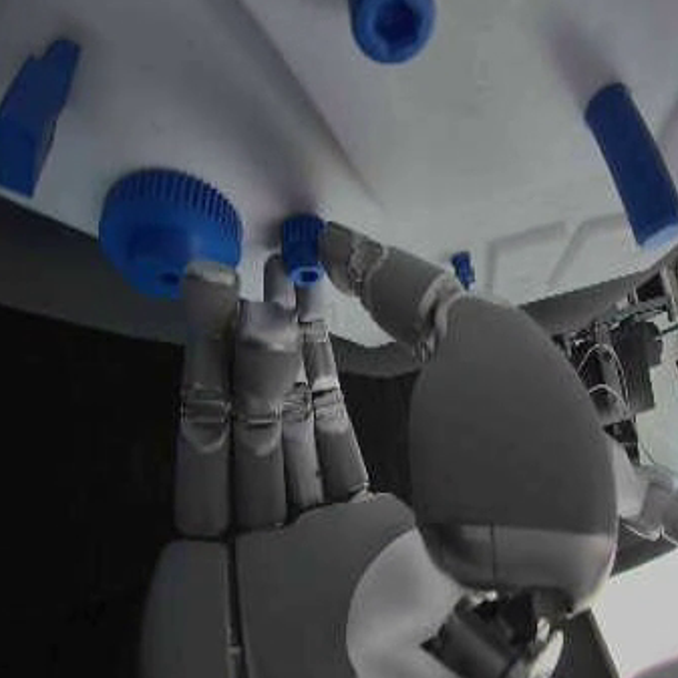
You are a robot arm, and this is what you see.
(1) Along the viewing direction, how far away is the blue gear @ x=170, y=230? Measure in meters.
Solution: 0.087 meters
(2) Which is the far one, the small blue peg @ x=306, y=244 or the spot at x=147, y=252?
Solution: the small blue peg @ x=306, y=244
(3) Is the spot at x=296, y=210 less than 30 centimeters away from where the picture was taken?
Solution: yes
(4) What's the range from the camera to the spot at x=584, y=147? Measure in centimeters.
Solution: 6.2 centimeters
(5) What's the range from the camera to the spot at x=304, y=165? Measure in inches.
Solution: 3.6 inches
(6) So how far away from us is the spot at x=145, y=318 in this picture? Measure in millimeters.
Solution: 207 millimeters
